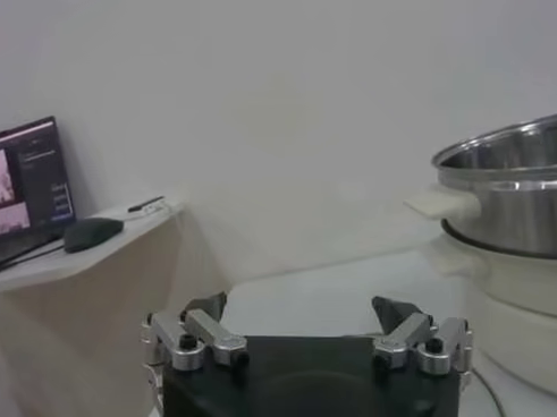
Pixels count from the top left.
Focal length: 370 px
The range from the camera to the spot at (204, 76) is 29.6 inches.
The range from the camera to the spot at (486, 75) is 25.1 inches.
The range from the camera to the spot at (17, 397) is 42.6 inches.
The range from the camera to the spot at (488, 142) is 18.6 inches.
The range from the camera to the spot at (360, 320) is 21.6 inches.
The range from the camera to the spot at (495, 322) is 14.2 inches.
